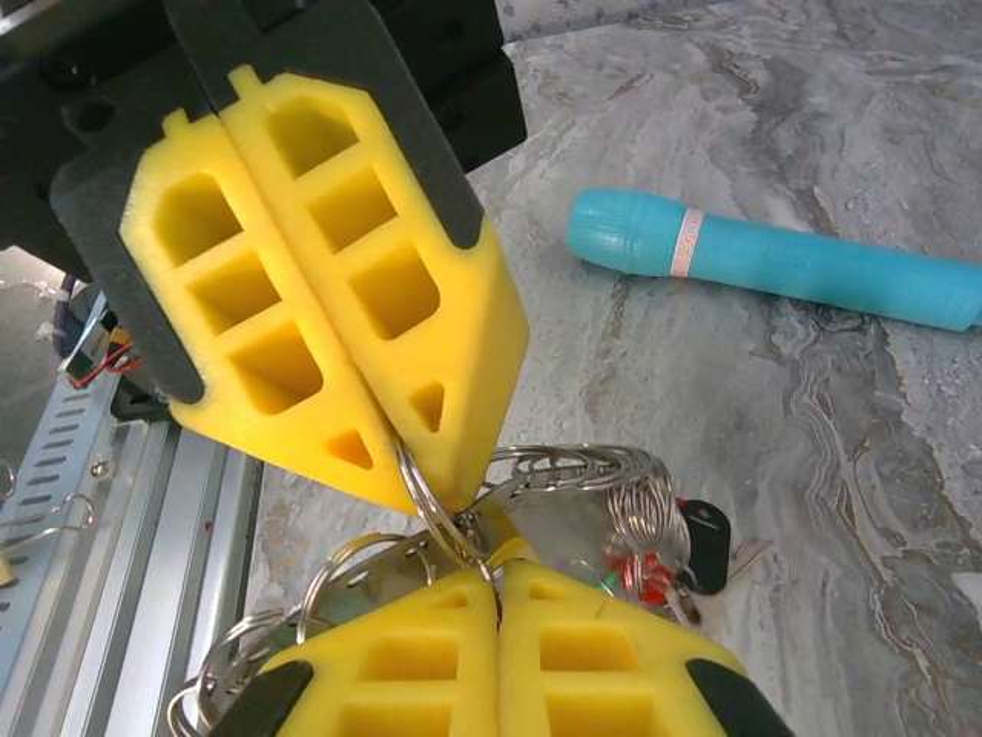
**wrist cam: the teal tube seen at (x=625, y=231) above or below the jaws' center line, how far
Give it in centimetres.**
0.2 centimeters up

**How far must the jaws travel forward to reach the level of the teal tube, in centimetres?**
25.2 centimeters

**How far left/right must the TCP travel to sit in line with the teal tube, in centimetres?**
7.1 centimeters to the right

